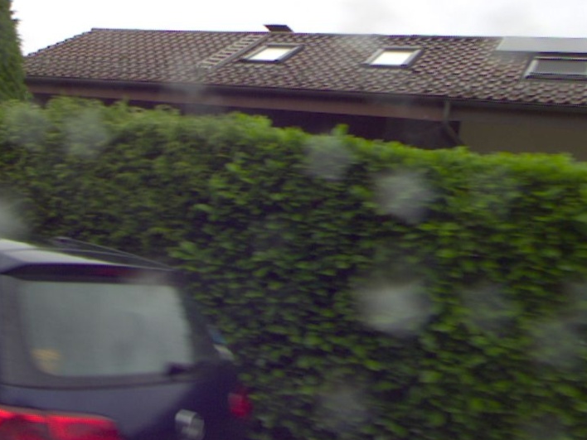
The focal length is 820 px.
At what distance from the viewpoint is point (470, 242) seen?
4.78 metres

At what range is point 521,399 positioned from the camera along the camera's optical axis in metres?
4.60

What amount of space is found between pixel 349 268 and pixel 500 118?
320 inches

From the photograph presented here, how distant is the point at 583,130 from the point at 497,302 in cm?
894

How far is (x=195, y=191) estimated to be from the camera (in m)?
5.62

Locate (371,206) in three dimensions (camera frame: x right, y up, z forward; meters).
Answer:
(0.45, 0.07, 4.99)

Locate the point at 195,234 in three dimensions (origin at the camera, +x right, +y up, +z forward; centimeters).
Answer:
(-69, -10, 565)

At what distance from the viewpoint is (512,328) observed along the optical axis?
15.4 feet

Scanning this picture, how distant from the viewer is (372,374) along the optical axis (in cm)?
499

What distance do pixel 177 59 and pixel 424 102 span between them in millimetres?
5262

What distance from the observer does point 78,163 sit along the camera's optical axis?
6.08m

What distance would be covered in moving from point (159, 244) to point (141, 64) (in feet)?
32.3

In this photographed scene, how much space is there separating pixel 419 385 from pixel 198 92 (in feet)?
33.4

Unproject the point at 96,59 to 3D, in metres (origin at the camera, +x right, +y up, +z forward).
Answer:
(-4.04, 3.17, 16.41)

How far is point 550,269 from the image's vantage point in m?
4.66

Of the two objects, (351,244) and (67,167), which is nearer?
(351,244)

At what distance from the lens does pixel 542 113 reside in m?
12.4

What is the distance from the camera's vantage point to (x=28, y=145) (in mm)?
6381

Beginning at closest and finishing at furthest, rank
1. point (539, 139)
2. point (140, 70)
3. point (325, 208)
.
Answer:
point (325, 208) < point (539, 139) < point (140, 70)

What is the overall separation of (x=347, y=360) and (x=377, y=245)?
692 millimetres

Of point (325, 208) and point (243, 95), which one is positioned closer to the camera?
point (325, 208)

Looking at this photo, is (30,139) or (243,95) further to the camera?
(243,95)

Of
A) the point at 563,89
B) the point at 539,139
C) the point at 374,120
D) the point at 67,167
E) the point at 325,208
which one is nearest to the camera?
the point at 325,208
